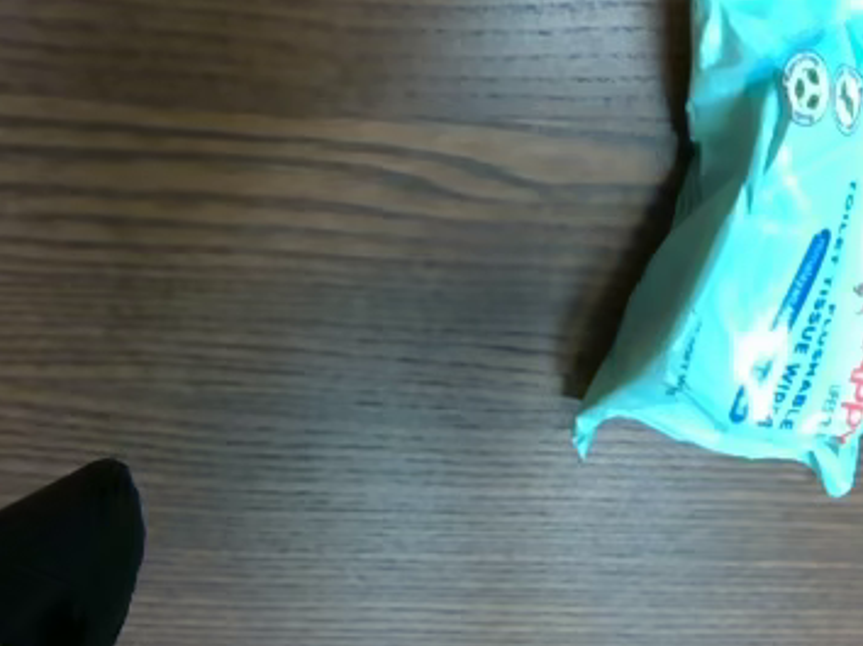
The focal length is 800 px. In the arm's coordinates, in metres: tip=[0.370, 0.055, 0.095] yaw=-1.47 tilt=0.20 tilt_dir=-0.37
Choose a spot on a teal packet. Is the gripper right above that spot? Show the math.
Teal packet: at (849, 110)
Going straight down, the gripper lands at: (500, 246)
Gap right in the picture ≈ 0.069 m
Gap up in the picture ≈ 0.038 m
Picture right, in the arm's axes = (cos(yaw), sin(yaw)) = (cos(-1.47), sin(-1.47)) = (0.101, -0.995)
Picture up, in the arm's axes = (-sin(yaw), cos(yaw)) = (0.995, 0.101)
Move = gap right × picture right + gap up × picture up = 0.069 × (0.101, -0.995) + 0.038 × (0.995, 0.101) = (0.045, -0.065) m
New position = tip + move = (0.370, 0.055) + (0.045, -0.065) = (0.415, -0.010) m
Length of the move = √(0.045² + (-0.065)²) = 0.079 m
Lined up (within 0.02 m)? 0.079 ≥ 0.02, so no
